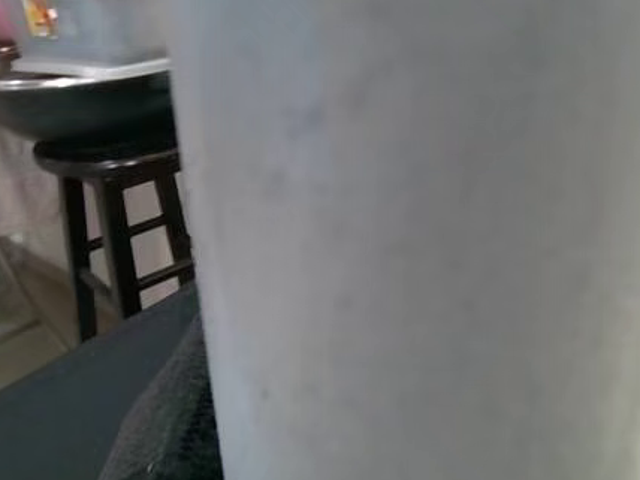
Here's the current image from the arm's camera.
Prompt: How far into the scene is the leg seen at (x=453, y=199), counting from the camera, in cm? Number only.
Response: 4.8

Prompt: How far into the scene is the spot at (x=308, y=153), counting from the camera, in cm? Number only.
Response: 4.9

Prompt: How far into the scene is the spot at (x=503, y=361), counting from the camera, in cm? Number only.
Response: 5.4

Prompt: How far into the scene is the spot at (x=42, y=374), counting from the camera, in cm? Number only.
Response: 33.1

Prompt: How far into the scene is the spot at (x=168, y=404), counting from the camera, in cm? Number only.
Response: 6.7

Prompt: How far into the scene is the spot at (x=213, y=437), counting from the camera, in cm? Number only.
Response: 6.5

